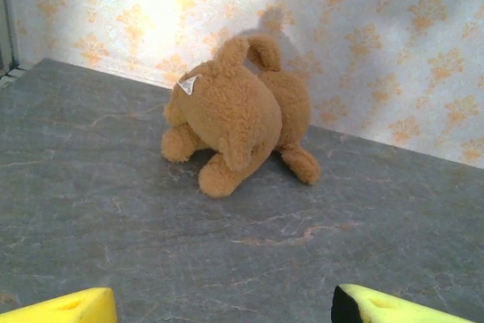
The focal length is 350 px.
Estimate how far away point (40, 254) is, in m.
0.320
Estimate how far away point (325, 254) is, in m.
0.401
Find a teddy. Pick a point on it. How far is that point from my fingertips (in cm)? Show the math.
Where the fingertips would meet: at (222, 304), depth ~ 9.4 cm
Teddy: at (233, 111), depth ~ 37.2 cm
Forward = object depth - fingertip depth = 37.2 - 9.4 = 27.8 cm
Right of the fingertips ~ 1.5 cm
Down from the fingertips ~ -10.2 cm
Straight-line distance = sqrt(forward**2 + right**2 + down**2) = sqrt(27.8**2 + 1.5**2 + (-10.2)**2) = 29.7 cm
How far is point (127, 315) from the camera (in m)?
0.296
